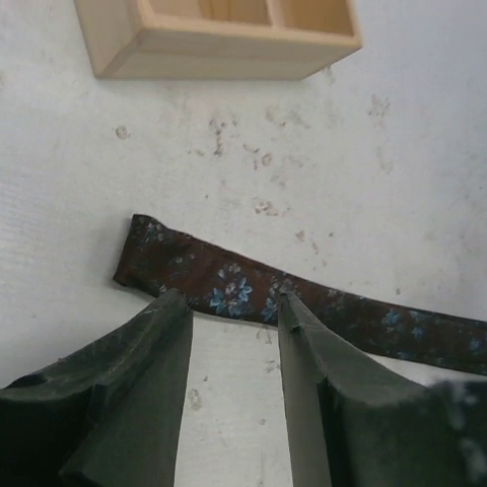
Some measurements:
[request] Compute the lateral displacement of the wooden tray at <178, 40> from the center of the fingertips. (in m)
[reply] Left: 0.027 m.
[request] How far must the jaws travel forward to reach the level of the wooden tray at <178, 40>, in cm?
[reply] 11.4 cm.
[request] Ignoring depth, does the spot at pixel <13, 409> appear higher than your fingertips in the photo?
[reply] No.
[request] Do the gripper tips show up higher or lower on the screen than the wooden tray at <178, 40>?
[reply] Lower.
